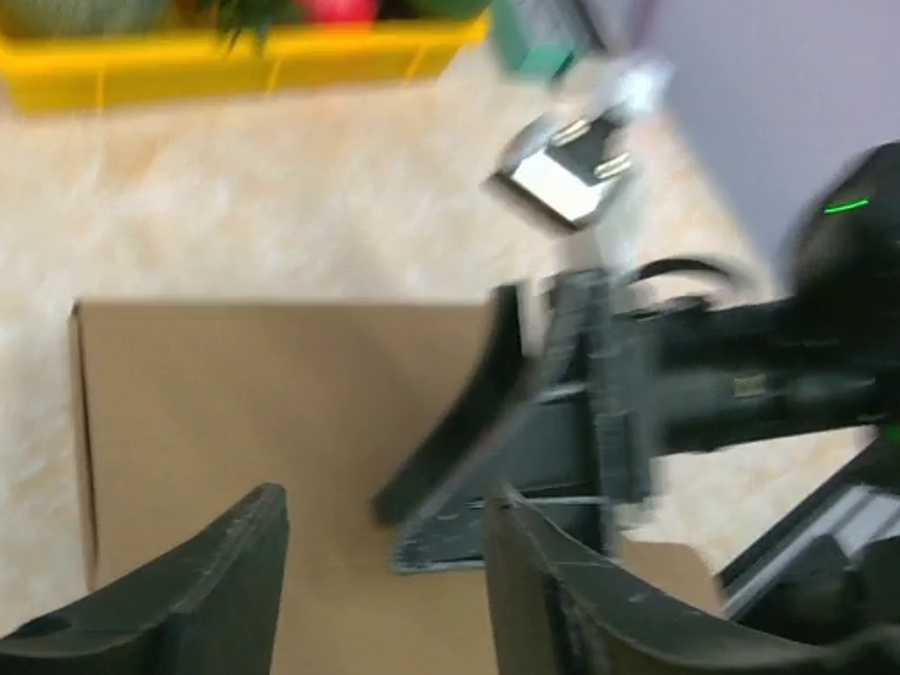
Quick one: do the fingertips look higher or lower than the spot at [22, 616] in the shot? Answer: higher
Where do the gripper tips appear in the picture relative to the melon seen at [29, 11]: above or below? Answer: below
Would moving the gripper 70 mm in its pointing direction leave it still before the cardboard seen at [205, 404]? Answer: yep
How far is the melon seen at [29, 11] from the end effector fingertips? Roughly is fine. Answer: 409 mm
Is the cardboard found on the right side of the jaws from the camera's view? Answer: nope
